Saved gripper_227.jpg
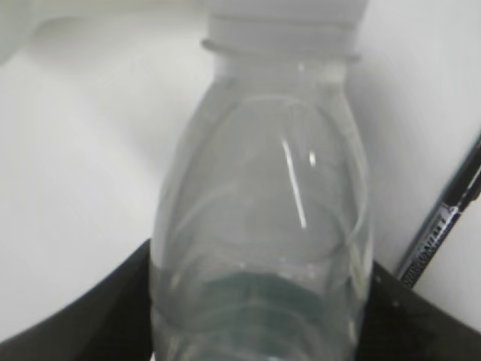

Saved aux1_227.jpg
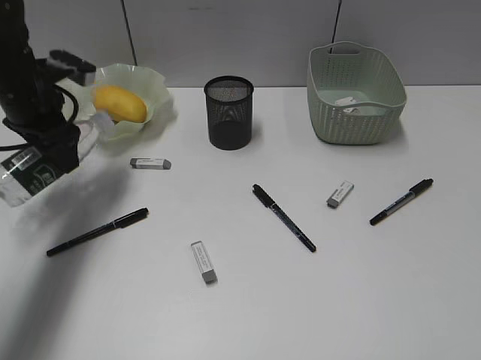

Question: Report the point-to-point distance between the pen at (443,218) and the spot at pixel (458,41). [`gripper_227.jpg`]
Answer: About 8.4 cm

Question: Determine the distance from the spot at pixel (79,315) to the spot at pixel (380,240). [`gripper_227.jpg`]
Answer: About 16.2 cm

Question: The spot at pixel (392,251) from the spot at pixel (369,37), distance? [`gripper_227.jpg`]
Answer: About 11.1 cm

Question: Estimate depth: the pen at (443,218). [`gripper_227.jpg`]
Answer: About 18.5 cm

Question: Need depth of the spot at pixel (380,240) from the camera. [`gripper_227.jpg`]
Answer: About 19.7 cm

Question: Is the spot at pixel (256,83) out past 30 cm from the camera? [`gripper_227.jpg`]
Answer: No

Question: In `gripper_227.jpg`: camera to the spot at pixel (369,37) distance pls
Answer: About 16.7 cm

